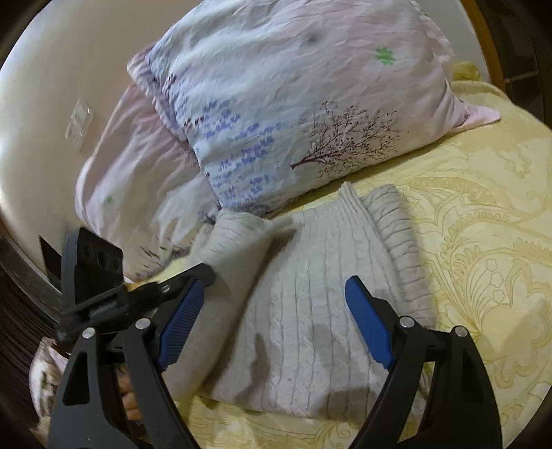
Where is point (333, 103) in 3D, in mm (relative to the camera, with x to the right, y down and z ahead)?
(61, -128, 190)

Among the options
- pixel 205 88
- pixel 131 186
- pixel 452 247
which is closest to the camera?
pixel 452 247

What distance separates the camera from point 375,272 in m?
0.138

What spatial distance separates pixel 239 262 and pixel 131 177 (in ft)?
0.939

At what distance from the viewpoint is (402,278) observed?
0.126m

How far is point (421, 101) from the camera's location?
0.163 meters

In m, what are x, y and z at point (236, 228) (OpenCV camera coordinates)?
(-0.040, 0.003, 0.218)

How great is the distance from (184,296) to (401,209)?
0.180 metres

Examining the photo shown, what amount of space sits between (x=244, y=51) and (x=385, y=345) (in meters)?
0.286

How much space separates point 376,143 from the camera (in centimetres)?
20.8

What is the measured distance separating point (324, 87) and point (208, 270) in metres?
0.206

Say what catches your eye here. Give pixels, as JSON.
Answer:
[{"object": "wall switch", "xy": [79, 121]}, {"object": "yellow patterned bedspread", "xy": [483, 242]}, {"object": "beige cable-knit sweater", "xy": [311, 297]}]

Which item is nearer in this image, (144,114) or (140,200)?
(144,114)

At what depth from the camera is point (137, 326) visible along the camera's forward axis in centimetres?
6.5

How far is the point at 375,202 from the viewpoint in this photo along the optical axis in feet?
0.595

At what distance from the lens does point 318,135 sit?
0.216 meters

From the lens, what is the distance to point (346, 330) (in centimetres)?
12.0

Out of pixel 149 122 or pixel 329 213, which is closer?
pixel 329 213
